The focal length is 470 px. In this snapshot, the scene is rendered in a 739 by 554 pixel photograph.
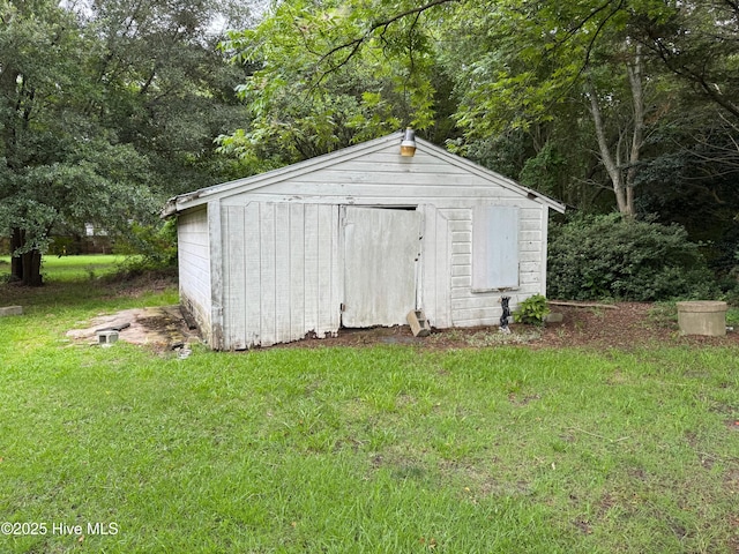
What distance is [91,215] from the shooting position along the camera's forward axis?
902 cm

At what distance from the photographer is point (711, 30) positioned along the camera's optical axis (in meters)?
7.03

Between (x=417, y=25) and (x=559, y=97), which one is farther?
(x=559, y=97)

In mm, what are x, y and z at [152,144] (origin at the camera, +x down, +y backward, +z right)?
(-3299, -11727, -5402)

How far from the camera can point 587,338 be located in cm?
630

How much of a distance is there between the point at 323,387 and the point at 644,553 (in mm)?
2680

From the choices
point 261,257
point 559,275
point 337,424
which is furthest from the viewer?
point 559,275

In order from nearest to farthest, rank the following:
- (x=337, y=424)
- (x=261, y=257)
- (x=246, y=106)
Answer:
(x=337, y=424) < (x=261, y=257) < (x=246, y=106)

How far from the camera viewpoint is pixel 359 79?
44.6 feet

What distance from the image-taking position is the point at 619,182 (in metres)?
11.8

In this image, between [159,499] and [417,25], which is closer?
[159,499]

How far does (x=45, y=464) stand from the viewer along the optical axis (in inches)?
112

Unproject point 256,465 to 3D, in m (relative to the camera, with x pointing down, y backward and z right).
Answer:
(1.14, -2.84, -0.68)

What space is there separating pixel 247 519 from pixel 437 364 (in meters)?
3.00

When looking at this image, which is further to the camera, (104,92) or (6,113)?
(104,92)

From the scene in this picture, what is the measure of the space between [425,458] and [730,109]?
8.51m

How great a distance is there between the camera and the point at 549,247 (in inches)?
413

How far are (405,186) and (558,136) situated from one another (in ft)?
32.1

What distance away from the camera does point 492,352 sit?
214 inches

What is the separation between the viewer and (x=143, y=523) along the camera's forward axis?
2.31 m

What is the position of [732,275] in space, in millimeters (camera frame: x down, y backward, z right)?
(-38, -10422, 8052)

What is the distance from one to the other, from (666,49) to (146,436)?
338 inches

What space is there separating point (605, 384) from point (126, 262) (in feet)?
43.7
